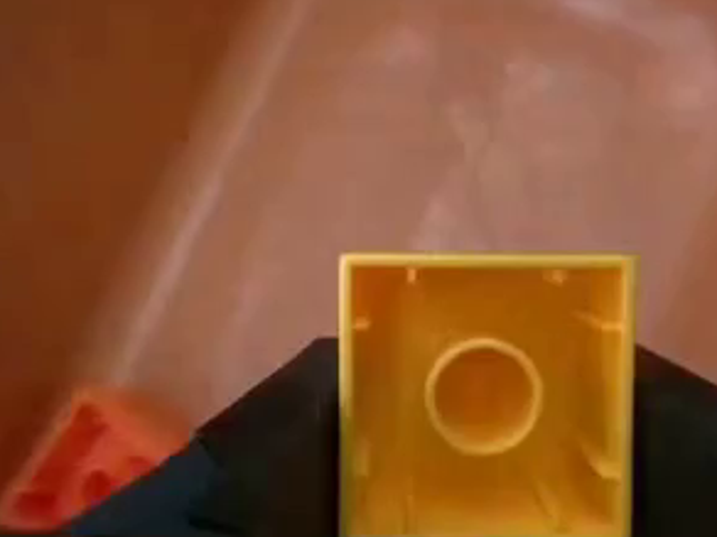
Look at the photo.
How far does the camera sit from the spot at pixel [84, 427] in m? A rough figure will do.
0.17m

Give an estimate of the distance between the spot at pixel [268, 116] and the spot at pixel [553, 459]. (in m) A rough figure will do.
0.13m

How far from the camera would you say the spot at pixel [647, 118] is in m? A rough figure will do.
0.18m

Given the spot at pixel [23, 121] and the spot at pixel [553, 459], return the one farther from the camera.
the spot at pixel [23, 121]

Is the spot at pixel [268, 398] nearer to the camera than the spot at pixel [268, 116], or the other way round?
the spot at pixel [268, 398]

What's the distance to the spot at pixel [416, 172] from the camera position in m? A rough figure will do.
0.19m

